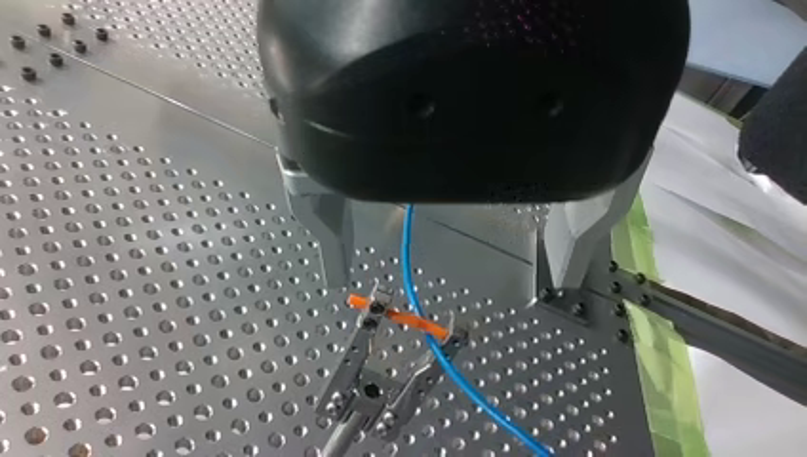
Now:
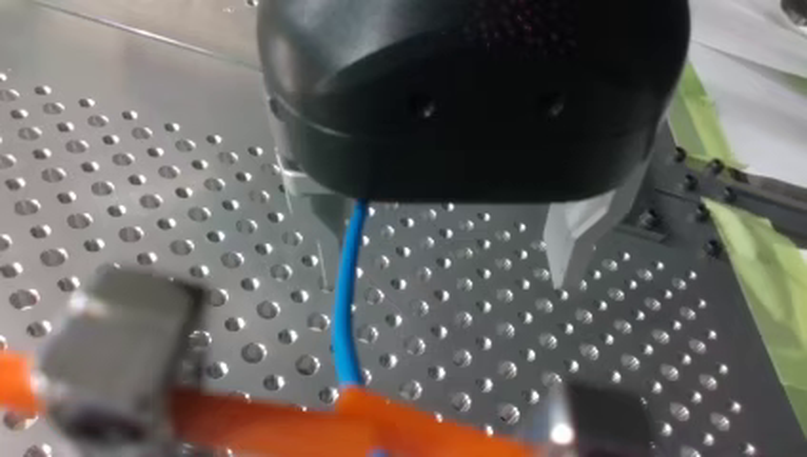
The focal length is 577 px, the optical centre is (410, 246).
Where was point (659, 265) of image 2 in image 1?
[580, 341]
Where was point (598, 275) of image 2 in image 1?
[536, 341]
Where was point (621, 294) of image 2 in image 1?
[549, 355]
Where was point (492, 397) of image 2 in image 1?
[452, 403]
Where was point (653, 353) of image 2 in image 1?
[563, 397]
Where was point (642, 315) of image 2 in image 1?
[561, 371]
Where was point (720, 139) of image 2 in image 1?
[648, 259]
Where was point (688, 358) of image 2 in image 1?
[586, 404]
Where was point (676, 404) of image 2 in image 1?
[572, 430]
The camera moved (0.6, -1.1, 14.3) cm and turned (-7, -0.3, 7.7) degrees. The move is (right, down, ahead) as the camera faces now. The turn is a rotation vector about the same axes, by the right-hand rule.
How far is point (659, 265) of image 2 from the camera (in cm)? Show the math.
In image 1: (580, 341)
Lens distortion: small
With the camera's turn undone = (580, 341) rotated by (7, 0.3, -7.7) degrees = (588, 246)
Disparity in x = 588 - 659 = -71 px
Pixels from centre = 588 - 410 = 178 px
Depth = (focal length × move right - pixels from centre × move ahead) / disparity = (577 × 0.6 - 178 × 14.3) / (-71) = (346.2 - 2545.4) / (-71) = -2199.2 / (-71) = 31.0 cm
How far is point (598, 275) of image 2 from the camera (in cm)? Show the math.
In image 1: (536, 341)
Lens distortion: small
With the camera's turn undone = (536, 341) rotated by (7, 0.3, -7.7) degrees = (545, 252)
Disparity in x = 545 - 598 = -53 px
Pixels from centre = 545 - 410 = 135 px
Depth = (focal length × move right - pixels from centre × move ahead) / disparity = (577 × 0.6 - 135 × 14.3) / (-53) = (346.2 - 1930.5) / (-53) = -1584.3 / (-53) = 29.9 cm
